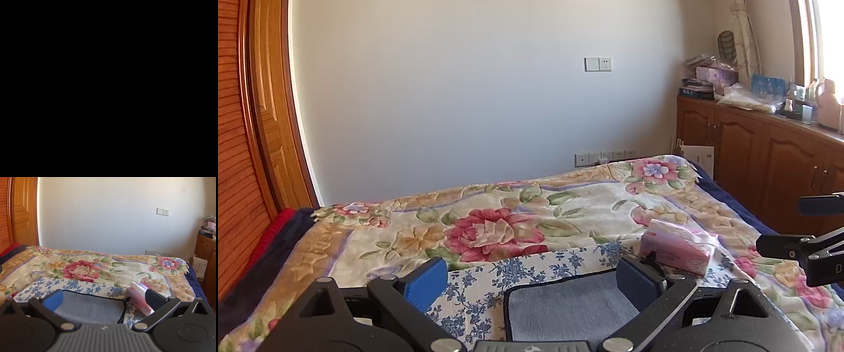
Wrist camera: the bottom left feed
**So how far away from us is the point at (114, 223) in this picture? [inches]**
Approximately 63.8 in

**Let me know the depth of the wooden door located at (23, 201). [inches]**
Approximately 53.1 in

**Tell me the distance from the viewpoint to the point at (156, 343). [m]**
Approximately 0.044 m

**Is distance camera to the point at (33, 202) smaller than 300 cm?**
Yep

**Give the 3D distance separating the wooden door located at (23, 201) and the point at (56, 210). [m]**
Approximately 0.566 m

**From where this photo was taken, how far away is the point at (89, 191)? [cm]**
Approximately 149.1 cm

